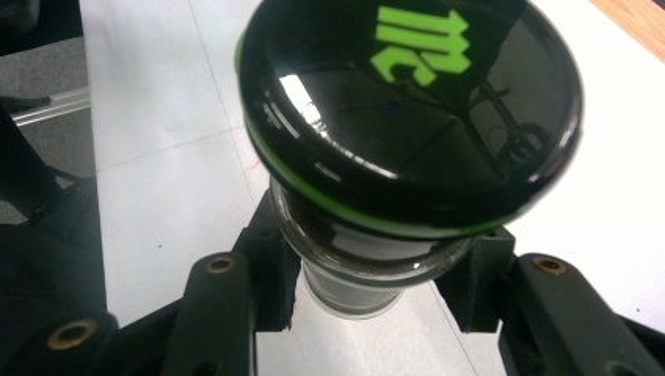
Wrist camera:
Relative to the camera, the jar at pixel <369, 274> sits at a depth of 0.071 m.
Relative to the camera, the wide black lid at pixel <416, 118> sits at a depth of 0.051 m.
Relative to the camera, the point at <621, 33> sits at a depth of 0.336 m.
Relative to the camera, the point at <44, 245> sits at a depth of 0.292 m.
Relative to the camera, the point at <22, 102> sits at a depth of 1.134 m.
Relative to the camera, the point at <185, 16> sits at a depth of 0.345 m.
